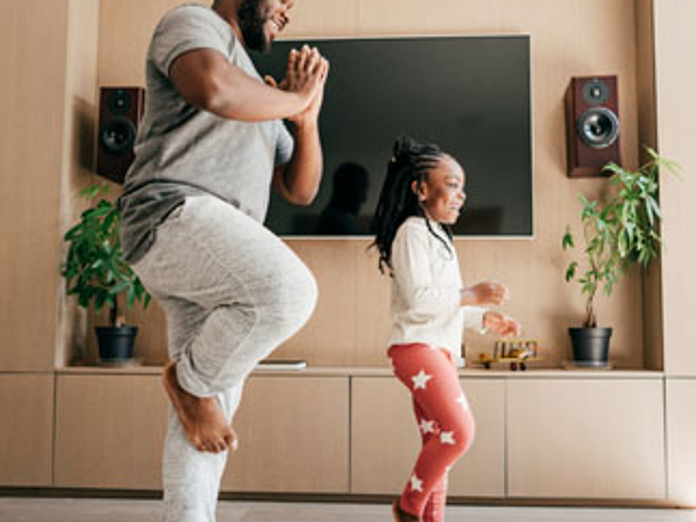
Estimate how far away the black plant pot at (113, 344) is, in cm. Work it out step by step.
Opposite edges: (95, 333), (137, 333)
True size ≈ 16.7 cm
Apparent size = 137 - 95 = 42 px
Focal length ≈ 790 px
Distance from the camera = focal length · true size / apparent size = 790 · 16.7 / 42 = 314.1 cm
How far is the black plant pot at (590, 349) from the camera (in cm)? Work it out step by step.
Opposite edges: (567, 333), (612, 333)
True size ≈ 17.0 cm
Apparent size = 612 - 567 = 45 px
Distance from the camera = focal length · true size / apparent size = 790 · 17.0 / 45 = 298.4 cm
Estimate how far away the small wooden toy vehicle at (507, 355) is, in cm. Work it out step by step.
Opposite edges: (479, 353), (536, 357)
True size ≈ 22.6 cm
Apparent size = √((536 - 479)² + (357 - 353)²) = 57 px
Distance from the camera = focal length · true size / apparent size = 790 · 22.6 / 57 = 313.2 cm
